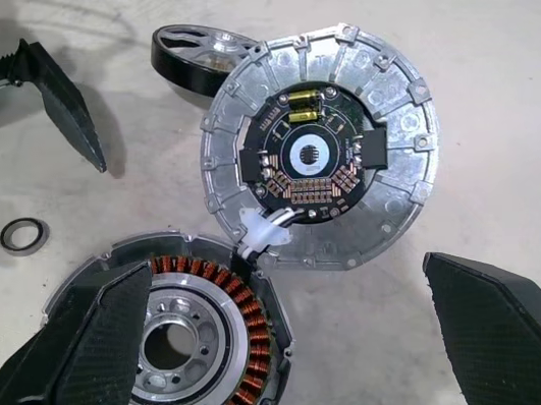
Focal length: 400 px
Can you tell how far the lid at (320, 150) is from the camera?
157 mm
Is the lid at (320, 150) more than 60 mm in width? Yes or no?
yes
